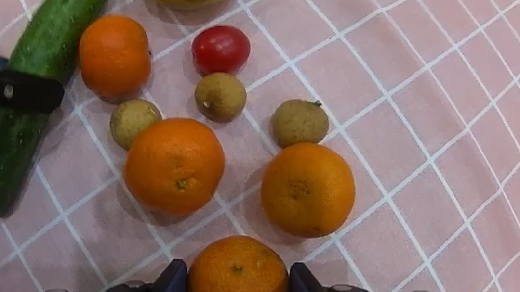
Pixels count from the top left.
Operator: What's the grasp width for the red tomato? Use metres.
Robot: Approx. 0.03 meters.
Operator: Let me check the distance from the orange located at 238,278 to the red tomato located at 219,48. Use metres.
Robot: Approx. 0.11 meters.
